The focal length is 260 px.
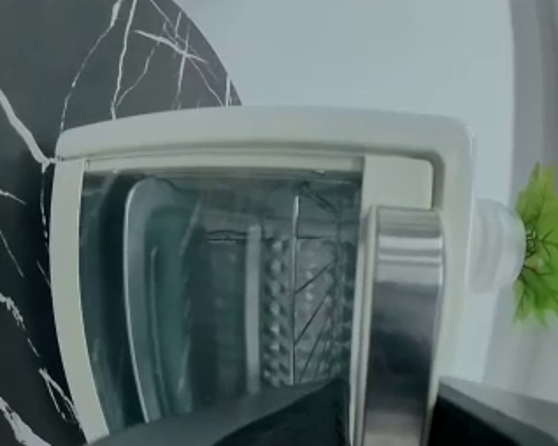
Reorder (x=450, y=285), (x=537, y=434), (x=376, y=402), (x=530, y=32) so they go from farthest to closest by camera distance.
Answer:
(x=530, y=32)
(x=450, y=285)
(x=376, y=402)
(x=537, y=434)

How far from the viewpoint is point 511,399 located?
51mm

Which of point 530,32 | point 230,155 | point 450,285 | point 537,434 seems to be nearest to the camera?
point 537,434

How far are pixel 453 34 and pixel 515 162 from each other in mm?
403

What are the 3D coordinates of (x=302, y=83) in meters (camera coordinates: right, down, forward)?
(0.042, -0.360, 0.668)

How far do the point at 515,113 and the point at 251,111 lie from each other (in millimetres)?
768

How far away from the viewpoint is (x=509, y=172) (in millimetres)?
511

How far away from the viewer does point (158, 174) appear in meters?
0.157

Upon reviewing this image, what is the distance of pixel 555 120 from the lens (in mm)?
456

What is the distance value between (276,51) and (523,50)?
2.326 ft

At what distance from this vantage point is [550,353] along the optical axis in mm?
406

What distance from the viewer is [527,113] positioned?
0.487m

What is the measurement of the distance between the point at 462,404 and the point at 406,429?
0.070 feet

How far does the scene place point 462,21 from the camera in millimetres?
537

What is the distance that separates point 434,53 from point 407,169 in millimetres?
718

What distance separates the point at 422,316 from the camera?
6.7 centimetres

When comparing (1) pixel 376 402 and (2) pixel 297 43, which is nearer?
(1) pixel 376 402

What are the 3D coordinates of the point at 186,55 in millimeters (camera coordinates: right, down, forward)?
(-123, -200, 316)

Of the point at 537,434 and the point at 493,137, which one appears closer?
the point at 537,434

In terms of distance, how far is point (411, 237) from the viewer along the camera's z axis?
2.91 inches

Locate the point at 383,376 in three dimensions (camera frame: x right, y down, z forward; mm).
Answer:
(29, 48, 70)

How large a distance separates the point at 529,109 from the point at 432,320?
2.692ft
